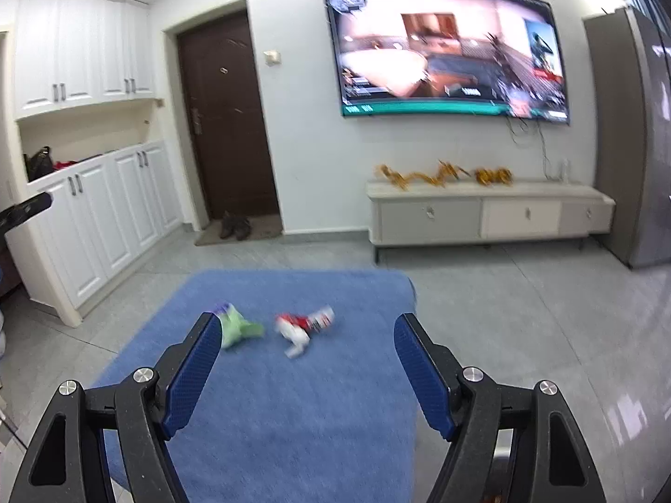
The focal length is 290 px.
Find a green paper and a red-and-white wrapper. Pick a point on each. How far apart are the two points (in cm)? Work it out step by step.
Green paper: pixel (241, 327), depth ~ 50.4 cm
Red-and-white wrapper: pixel (303, 326), depth ~ 50.2 cm
Offset across the image ~ 11.6 cm
Depth offset = 50.4 - 50.2 = 0.2 cm
Straight-line distance = sqrt(offset across the image**2 + depth offset**2) = sqrt(11.6**2 + 0.2**2) = 11.6 cm
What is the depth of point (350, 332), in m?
0.50
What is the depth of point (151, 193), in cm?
211.1
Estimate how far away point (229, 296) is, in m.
0.66
